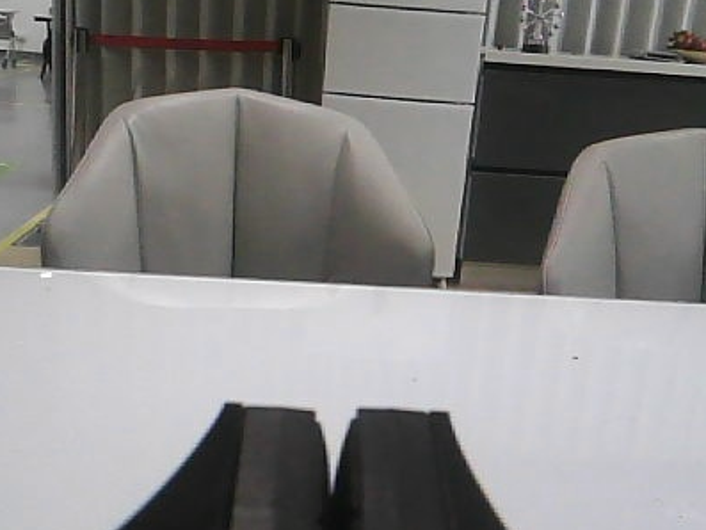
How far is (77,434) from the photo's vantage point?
22.13 inches

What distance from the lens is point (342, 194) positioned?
1.161 meters

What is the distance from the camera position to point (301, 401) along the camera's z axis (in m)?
0.639

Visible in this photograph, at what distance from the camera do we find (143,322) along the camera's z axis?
77.3 cm

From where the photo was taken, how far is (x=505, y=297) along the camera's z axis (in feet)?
3.068

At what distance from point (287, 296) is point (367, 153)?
358mm

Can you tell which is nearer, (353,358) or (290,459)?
(290,459)

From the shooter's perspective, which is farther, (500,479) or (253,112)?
(253,112)

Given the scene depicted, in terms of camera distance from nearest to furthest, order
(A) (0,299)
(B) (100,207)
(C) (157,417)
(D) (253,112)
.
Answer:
(C) (157,417) → (A) (0,299) → (B) (100,207) → (D) (253,112)

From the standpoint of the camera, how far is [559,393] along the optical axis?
0.695 metres

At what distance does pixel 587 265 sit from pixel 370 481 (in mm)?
1012

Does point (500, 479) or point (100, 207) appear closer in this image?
point (500, 479)

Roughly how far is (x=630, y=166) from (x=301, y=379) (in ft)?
2.100

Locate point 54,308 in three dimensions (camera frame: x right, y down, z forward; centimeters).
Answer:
(-27.1, 4.0, 78.9)

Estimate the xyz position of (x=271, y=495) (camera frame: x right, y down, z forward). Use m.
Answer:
(-0.009, 0.025, 0.093)

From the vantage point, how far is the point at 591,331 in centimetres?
85.3

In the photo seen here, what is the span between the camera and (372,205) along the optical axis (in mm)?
1138

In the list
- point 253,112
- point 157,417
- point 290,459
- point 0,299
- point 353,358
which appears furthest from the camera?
point 253,112

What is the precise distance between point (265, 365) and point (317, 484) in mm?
610

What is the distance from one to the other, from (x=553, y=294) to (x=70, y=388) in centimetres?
59.6

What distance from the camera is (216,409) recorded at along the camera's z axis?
2.015 ft

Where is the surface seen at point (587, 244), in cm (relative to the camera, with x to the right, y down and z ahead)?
(28.6, -2.5, 107.2)

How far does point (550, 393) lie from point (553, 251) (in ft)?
1.267
